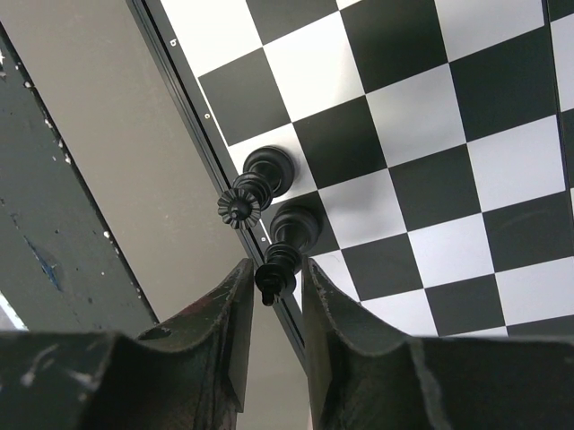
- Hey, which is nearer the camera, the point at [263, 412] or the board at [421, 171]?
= board at [421, 171]
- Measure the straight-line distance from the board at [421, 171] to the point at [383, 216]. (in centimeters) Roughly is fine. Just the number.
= 3
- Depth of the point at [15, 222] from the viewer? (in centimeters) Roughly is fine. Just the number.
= 24
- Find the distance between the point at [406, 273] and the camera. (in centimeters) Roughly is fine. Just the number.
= 19
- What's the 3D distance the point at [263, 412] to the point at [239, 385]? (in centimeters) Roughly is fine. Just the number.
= 22
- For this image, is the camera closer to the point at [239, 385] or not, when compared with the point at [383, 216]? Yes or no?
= yes
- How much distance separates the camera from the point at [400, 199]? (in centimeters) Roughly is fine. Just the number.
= 17
